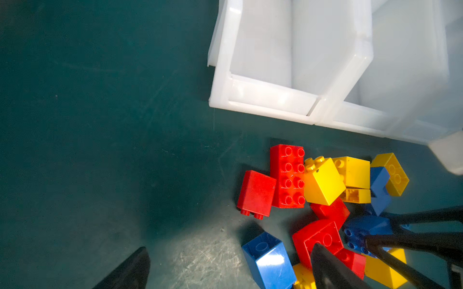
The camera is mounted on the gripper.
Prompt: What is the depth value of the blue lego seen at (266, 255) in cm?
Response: ~14.5 cm

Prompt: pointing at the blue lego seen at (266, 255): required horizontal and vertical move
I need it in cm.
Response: 3.5 cm right / 5.2 cm down

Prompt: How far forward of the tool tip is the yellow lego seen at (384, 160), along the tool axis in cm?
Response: ~13.5 cm

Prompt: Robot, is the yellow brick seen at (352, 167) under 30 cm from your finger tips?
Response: yes

